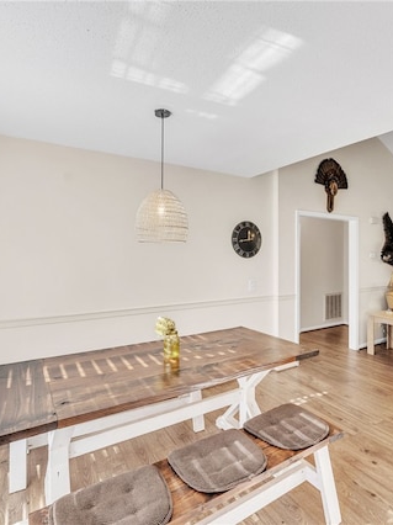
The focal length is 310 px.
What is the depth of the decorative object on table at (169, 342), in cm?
187.6
